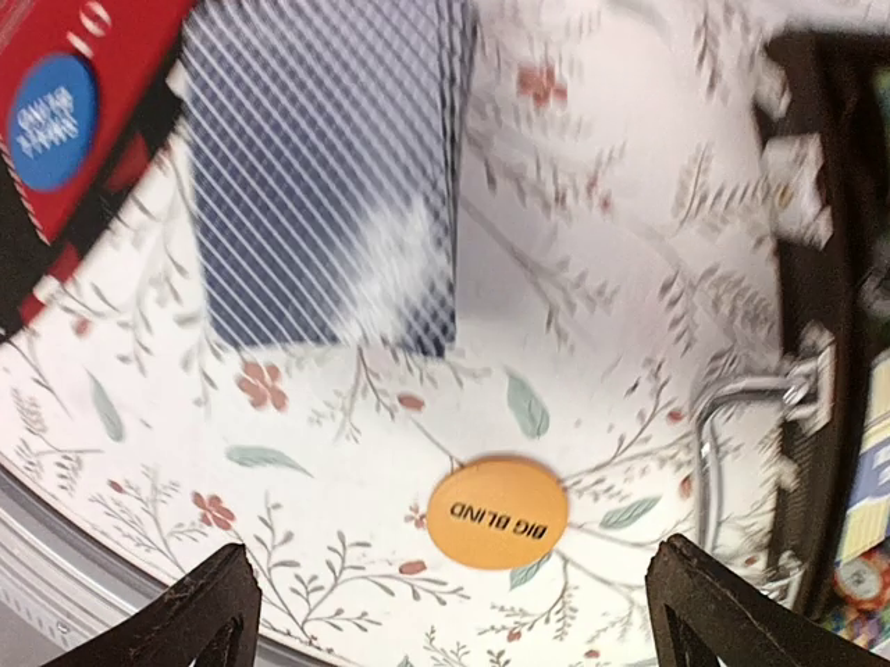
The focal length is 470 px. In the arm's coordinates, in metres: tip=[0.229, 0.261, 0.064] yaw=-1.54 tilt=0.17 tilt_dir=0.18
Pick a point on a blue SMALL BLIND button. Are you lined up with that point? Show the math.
Blue SMALL BLIND button: at (57, 117)
Going straight down, the gripper lands at: (456, 449)
Gap right in the image ~ -0.132 m
Gap up in the image ~ 0.118 m
Image right, in the arm's axes = (cos(yaw), sin(yaw)) = (cos(-1.54), sin(-1.54)) = (0.031, -1.000)
Image up, in the arm's axes = (-sin(yaw), cos(yaw)) = (1.000, 0.031)
Move = gap right * image right + gap up * image up = -0.132 * (0.031, -1.000) + 0.118 * (1.000, 0.031) = (0.114, 0.136) m
New position = tip + move = (0.229, 0.261) + (0.114, 0.136) = (0.343, 0.397) m
Distance to move = sqrt(0.114**2 + 0.136**2) = 0.177 m
Lined up (within 0.02 m)? 0.177 >= 0.02, so no
